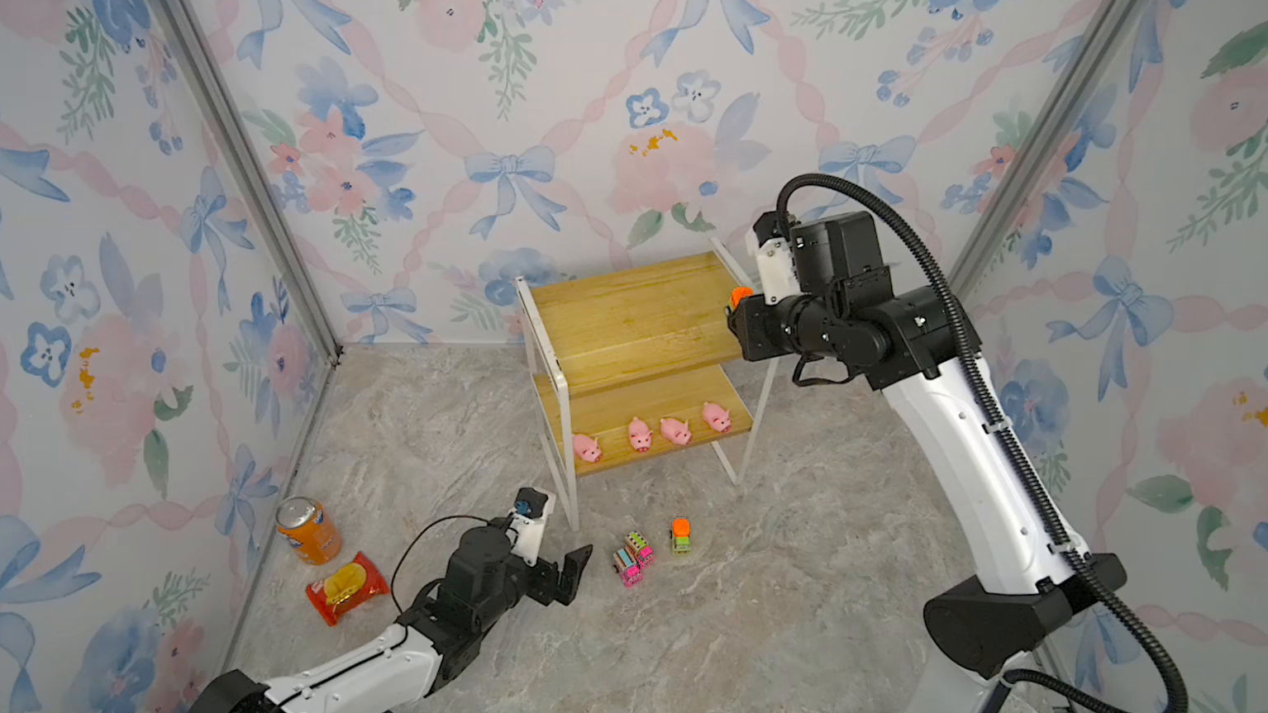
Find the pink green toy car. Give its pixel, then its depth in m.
(637, 545), 0.926 m
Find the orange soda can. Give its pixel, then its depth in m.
(304, 521), 0.862 m
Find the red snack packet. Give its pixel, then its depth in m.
(355, 581), 0.902 m
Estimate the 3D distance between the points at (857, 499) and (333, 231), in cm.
99.1
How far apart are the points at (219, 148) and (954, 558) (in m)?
1.259
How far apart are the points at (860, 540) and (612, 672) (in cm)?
44.2
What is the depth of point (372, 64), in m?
0.854
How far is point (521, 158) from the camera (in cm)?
96.7
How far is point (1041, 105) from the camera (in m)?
0.887
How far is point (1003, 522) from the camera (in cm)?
45.2
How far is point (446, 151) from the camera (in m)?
0.954
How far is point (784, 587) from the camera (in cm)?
92.3
